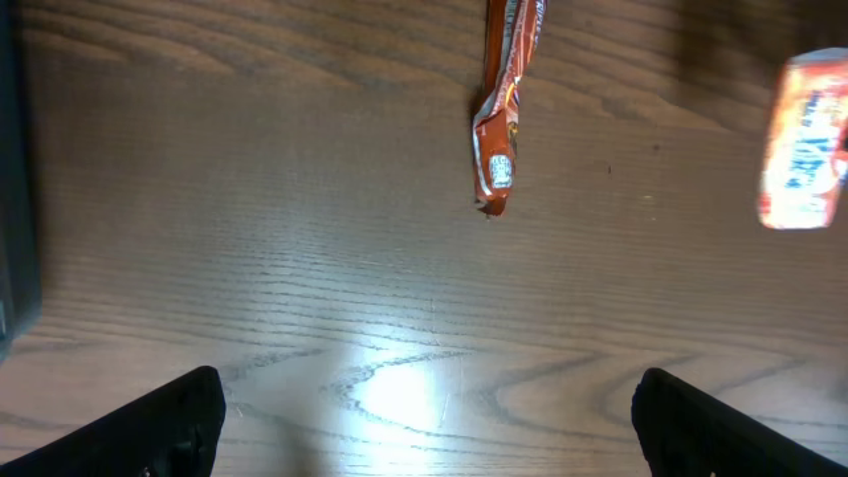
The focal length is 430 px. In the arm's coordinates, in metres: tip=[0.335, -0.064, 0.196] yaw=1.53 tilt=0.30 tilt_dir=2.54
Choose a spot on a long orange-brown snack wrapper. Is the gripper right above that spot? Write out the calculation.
Long orange-brown snack wrapper: at (501, 58)
Going straight down, the gripper lands at: (377, 228)
Gap right in the image ≈ 0.074 m
Gap up in the image ≈ 0.107 m
Image right, in the arm's axes = (cos(yaw), sin(yaw)) = (cos(1.53), sin(1.53)) = (0.041, 0.999)
Image up, in the arm's axes = (-sin(yaw), cos(yaw)) = (-0.999, 0.041)
Move = gap right × image right + gap up × image up = 0.074 × (0.041, 0.999) + 0.107 × (-0.999, 0.041) = (-0.104, 0.078) m
New position = tip + move = (0.335, -0.064) + (-0.104, 0.078) = (0.231, 0.014) m
Distance to move = √((-0.104)² + 0.078²) = 0.130 m
Lined up (within 0.02 m)? 0.130 ≥ 0.02, so no
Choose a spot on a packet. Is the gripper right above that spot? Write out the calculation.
Packet: at (804, 166)
Going straight down, the gripper lands at: (377, 228)
Gap right in the image ≈ 0.184 m
Gap up in the image ≈ 0.049 m
Image right, in the arm's axes = (cos(yaw), sin(yaw)) = (cos(1.53), sin(1.53)) = (0.041, 0.999)
Image up, in the arm's axes = (-sin(yaw), cos(yaw)) = (-0.999, 0.041)
Move = gap right × image right + gap up × image up = 0.184 × (0.041, 0.999) + 0.049 × (-0.999, 0.041) = (-0.041, 0.186) m
New position = tip + move = (0.335, -0.064) + (-0.041, 0.186) = (0.294, 0.122) m
Distance to move = √((-0.041)² + 0.186²) = 0.190 m
Lined up (within 0.02 m)? 0.190 ≥ 0.02, so no
